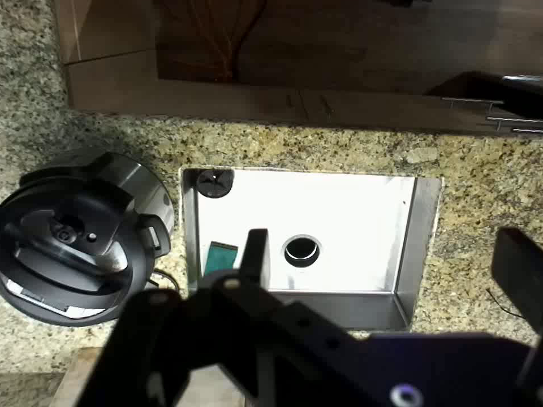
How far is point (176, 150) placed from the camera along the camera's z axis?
794 millimetres

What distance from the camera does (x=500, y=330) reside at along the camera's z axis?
97.7 cm

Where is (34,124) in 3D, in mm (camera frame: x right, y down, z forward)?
(-418, -141, 776)

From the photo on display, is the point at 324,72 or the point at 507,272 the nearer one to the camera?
the point at 507,272

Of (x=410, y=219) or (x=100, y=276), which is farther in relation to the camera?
(x=410, y=219)

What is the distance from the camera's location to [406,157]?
798mm

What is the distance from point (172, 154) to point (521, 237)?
0.72m

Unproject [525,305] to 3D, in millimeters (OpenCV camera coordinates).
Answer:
(85, 34, 132)

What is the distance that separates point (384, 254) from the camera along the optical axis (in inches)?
42.21

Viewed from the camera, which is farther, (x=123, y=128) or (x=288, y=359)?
(x=123, y=128)

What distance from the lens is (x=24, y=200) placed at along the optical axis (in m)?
0.58

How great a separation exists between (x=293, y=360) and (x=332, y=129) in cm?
72.1

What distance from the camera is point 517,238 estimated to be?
0.457 ft

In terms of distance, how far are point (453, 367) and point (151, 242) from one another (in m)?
0.61

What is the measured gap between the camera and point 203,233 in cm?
104.0

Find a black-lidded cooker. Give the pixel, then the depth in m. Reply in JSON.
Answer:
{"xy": [70, 243], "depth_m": 0.579}

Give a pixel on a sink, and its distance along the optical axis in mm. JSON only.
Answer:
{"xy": [423, 238], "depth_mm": 915}

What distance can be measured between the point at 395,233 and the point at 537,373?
101.3 cm

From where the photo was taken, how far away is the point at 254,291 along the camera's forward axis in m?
0.11
